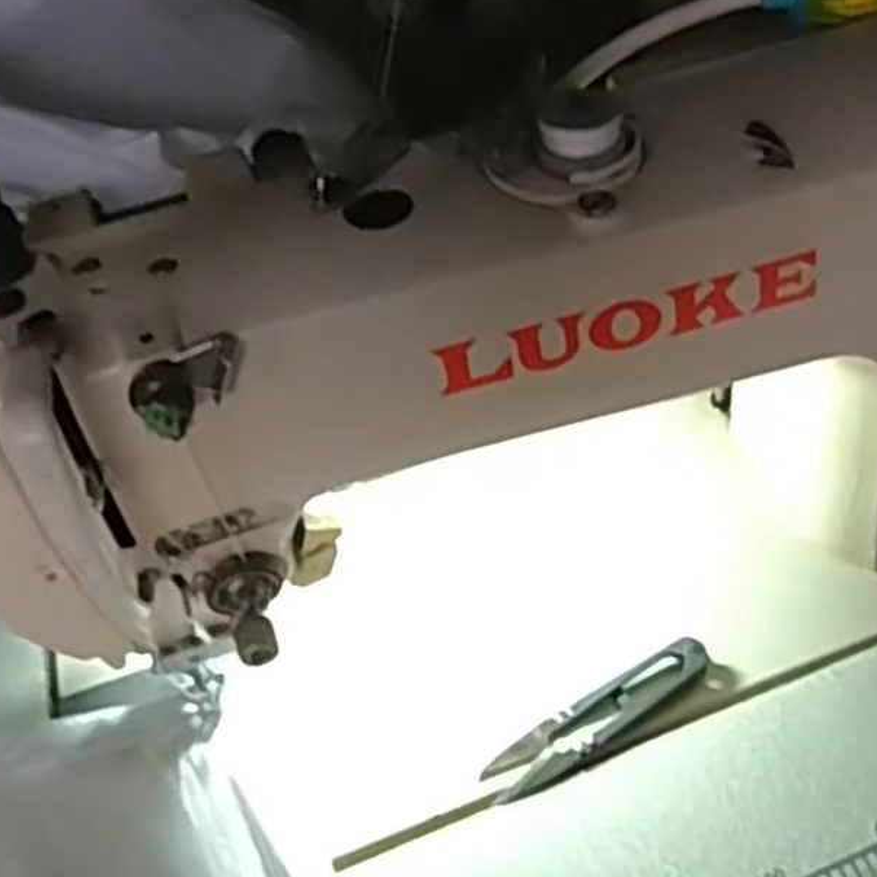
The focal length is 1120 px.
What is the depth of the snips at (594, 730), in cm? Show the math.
Opposite edges: (479, 781), (703, 644)
Real span ≈ 10.6 cm
Apparent span = sqrt((703 - 479)^2 + (781 - 644)^2) = 263 px
Distance from the camera = focal length * real span / apparent span = 1120 * 10.6 / 263 = 45.1 cm
